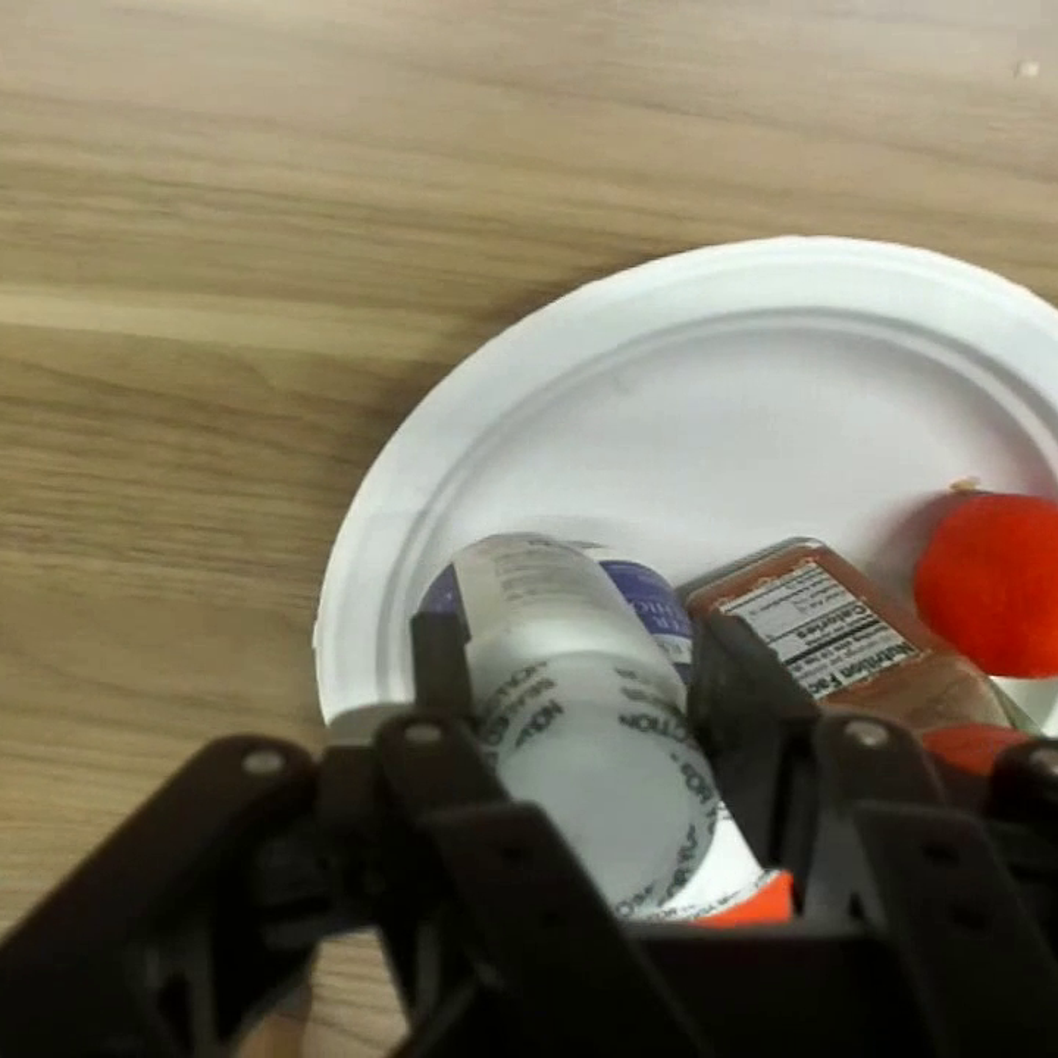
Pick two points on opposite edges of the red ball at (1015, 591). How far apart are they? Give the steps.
Physical size ≈ 4.4 cm
Endpoints: (1008, 678), (1023, 495)
Size in the image = √((1023 - 1008)² + (678 - 495)²) = 184 px
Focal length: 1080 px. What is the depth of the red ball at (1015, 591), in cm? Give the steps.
Distance from the camera = focal length · physical size / size in the image = 1080 · 4.4 / 184 = 25.8 cm
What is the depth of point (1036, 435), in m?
0.26
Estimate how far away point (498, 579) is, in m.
0.20
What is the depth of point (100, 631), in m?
0.31
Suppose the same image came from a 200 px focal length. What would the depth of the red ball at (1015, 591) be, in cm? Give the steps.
Distance from the camera = focal length · physical size / size in the image = 200 · 4.4 / 184 = 4.8 cm
